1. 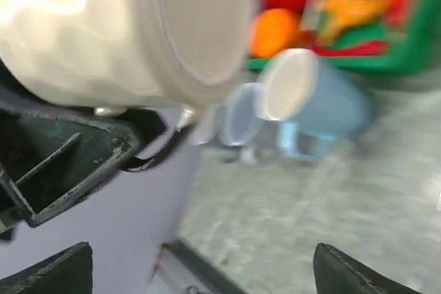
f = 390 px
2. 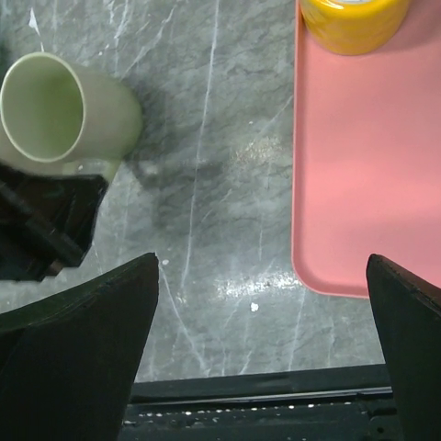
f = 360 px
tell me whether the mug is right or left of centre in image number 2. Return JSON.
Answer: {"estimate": "left"}
